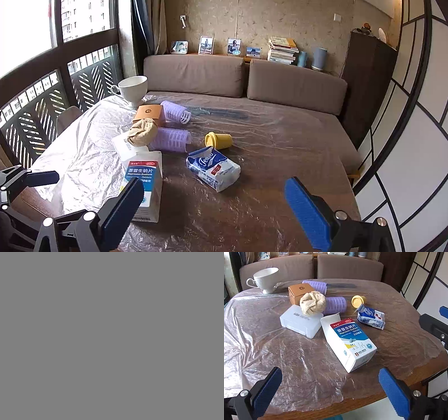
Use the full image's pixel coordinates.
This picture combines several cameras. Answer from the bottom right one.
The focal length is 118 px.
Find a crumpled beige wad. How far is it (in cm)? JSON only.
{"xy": [313, 303], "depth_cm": 20.7}
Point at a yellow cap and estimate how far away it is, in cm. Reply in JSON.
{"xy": [357, 301], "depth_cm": 28.3}
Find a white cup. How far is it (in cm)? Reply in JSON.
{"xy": [266, 280], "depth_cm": 27.0}
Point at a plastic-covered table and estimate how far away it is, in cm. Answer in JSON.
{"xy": [273, 355], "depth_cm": 18.6}
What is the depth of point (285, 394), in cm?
14.7
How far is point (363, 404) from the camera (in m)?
0.149
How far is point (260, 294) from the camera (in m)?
0.315
